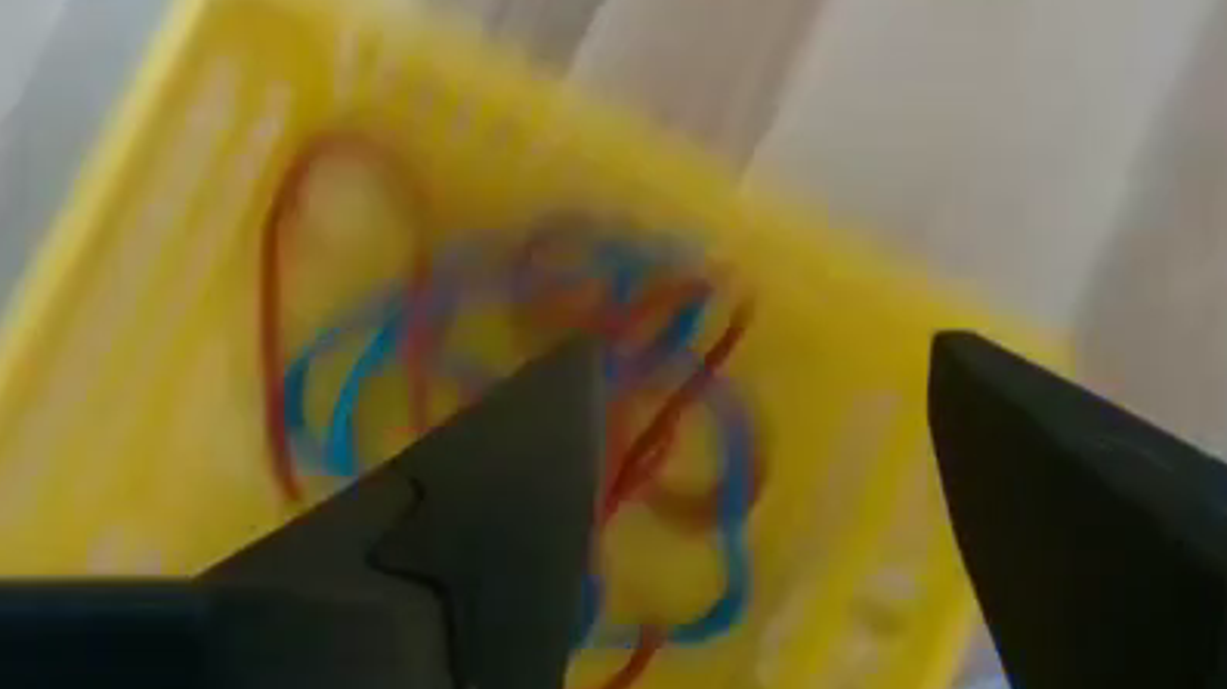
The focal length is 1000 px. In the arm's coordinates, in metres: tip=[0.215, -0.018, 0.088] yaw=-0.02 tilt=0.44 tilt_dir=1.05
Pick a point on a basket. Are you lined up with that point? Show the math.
Basket: at (94, 474)
Spot straight below the gripper: (636, 313)
Offset right in the image ~ -0.094 m
Offset up in the image ~ -0.025 m
Image right, in the arm's axes = (cos(yaw), sin(yaw)) = (cos(-0.02), sin(-0.02)) = (1.000, -0.020)
Image up, in the arm's axes = (-sin(yaw), cos(yaw)) = (0.020, 1.000)
Move = offset right * image right + offset up * image up = -0.094 * (1.000, -0.020) + (-0.025) * (0.020, 1.000) = (-0.095, -0.023) m
Target = tip + move = (0.215, -0.018) + (-0.095, -0.023) = (0.120, -0.041) m
Length of the move = sqrt((-0.095)**2 + (-0.023)**2) = 0.098 m
Lined up (within 0.02 m)? 0.098 >= 0.02, so no
